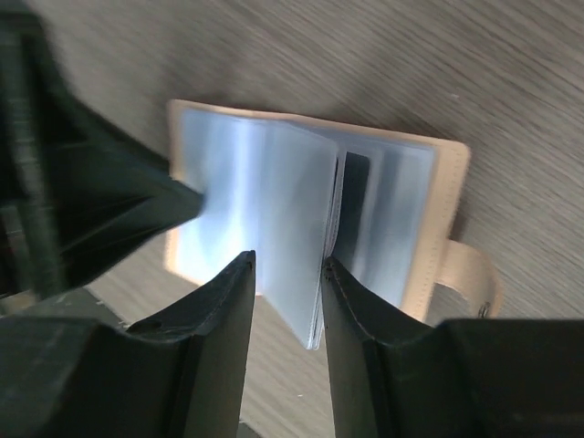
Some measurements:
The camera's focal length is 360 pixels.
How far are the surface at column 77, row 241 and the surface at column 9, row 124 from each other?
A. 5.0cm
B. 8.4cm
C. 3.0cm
A
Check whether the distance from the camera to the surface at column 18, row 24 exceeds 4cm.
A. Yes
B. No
A
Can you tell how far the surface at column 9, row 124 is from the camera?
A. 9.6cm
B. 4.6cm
A
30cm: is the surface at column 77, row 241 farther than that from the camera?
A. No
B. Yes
A
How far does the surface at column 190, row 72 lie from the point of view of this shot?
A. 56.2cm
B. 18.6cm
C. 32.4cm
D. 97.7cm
B
